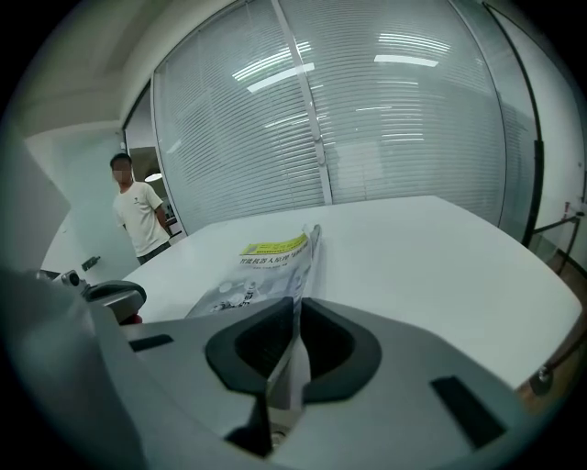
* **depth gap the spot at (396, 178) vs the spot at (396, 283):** 31.5 cm.
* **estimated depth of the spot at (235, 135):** 55.4 cm.
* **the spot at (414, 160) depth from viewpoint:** 42.0 cm.
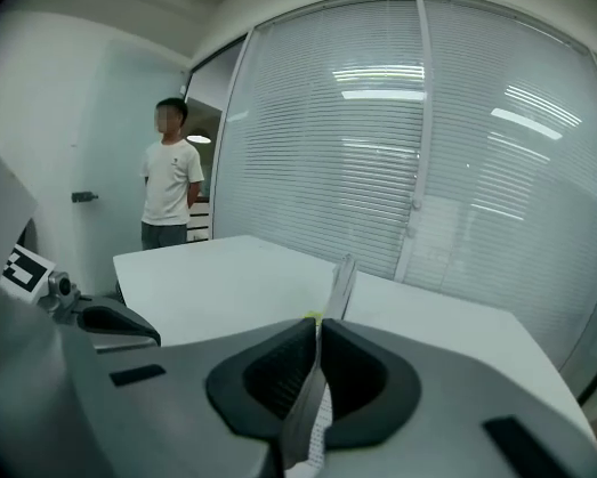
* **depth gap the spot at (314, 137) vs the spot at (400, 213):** 12.8 cm.
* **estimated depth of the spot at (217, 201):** 102.1 cm.
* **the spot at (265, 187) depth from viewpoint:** 81.4 cm.
